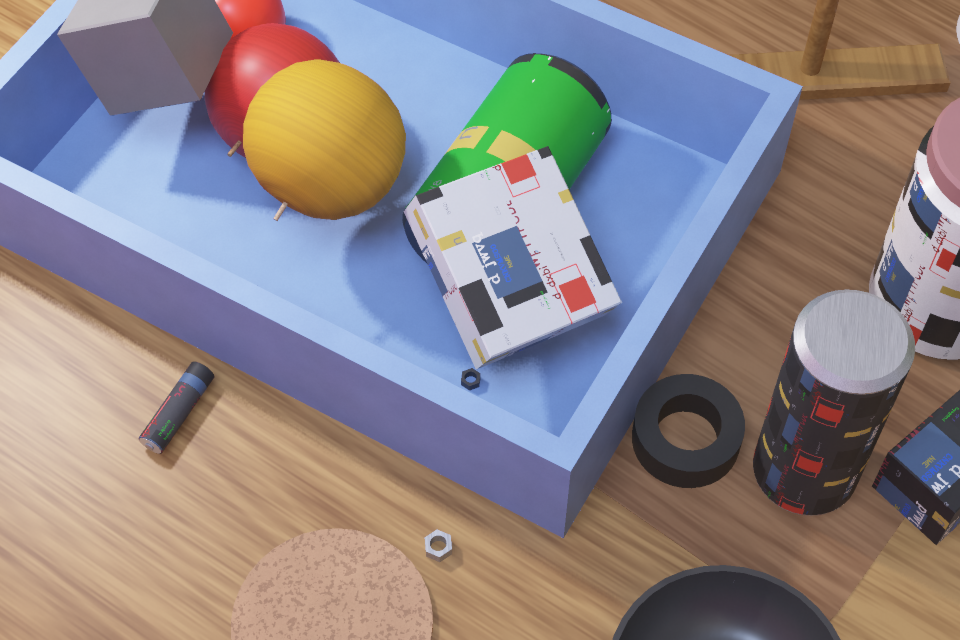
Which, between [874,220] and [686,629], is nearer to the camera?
[686,629]

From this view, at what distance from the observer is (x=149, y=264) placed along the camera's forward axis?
2.646ft

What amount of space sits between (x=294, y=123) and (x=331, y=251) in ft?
0.382

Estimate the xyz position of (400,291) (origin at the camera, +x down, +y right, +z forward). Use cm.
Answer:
(-1.5, -4.3, 87.5)

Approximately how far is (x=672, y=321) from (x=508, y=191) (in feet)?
0.344

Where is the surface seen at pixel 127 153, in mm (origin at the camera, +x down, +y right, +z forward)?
(-95, -201, 924)

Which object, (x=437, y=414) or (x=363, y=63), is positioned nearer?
(x=437, y=414)

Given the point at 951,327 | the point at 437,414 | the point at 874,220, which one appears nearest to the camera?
the point at 437,414

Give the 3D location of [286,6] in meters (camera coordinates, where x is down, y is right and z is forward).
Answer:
(-0.190, -0.117, 0.982)

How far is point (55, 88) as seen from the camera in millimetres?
902

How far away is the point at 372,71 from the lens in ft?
3.133

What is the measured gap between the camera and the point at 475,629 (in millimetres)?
779

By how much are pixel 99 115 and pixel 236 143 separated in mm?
111

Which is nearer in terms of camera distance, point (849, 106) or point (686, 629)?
point (686, 629)

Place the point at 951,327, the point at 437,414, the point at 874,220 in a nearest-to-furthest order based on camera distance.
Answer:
the point at 437,414 < the point at 951,327 < the point at 874,220

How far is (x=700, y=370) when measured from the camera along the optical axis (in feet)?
2.797

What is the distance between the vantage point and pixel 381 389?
2.551 ft

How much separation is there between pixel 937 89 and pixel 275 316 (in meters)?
0.422

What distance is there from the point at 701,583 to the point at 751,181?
0.214 meters

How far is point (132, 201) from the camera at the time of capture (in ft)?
2.973

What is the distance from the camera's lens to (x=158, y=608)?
0.784m

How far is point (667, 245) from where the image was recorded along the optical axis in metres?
0.890

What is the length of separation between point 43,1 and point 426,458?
39.7 centimetres
